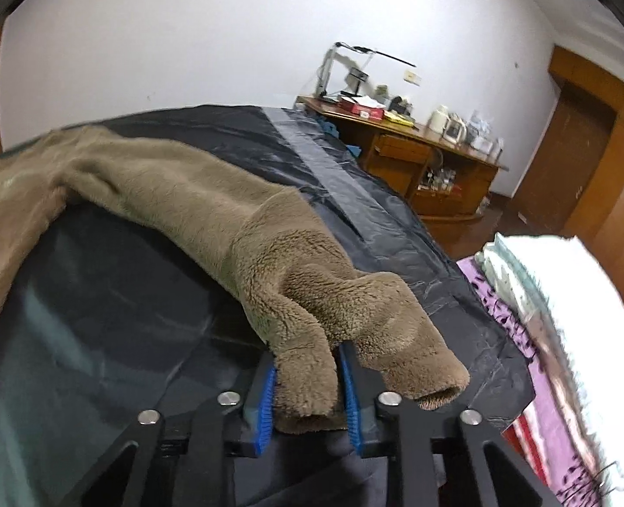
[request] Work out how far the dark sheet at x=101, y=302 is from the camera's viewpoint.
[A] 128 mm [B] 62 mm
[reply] [A]
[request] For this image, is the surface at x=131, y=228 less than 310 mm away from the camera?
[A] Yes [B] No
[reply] [A]
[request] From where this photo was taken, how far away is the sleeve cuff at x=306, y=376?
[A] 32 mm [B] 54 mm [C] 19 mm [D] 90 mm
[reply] [D]
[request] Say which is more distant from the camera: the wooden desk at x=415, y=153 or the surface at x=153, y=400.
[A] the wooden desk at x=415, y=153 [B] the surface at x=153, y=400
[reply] [A]
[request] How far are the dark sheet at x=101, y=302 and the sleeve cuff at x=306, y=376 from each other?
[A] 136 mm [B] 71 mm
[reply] [A]
